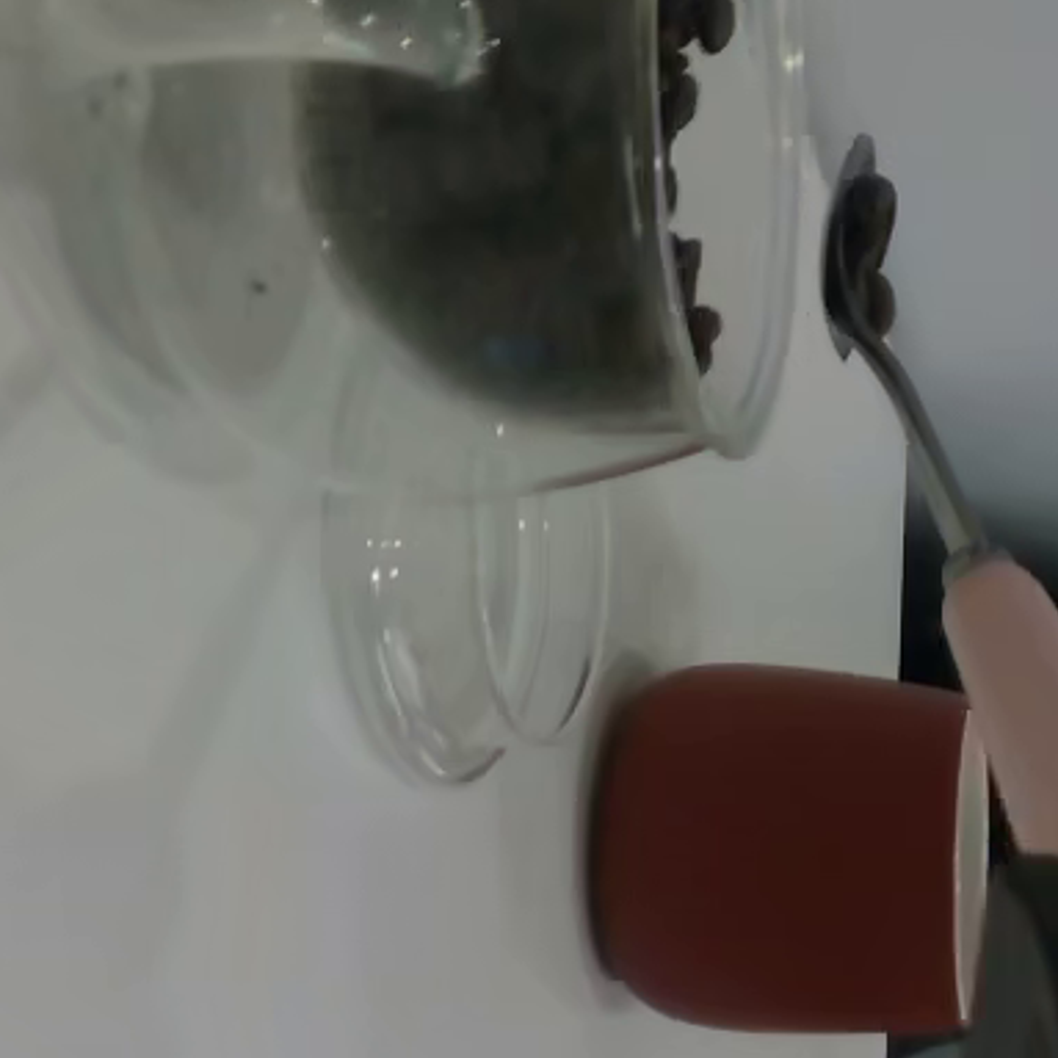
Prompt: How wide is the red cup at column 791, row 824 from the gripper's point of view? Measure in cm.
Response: Approximately 9.3 cm

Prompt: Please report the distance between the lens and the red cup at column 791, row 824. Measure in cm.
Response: Approximately 39.2 cm

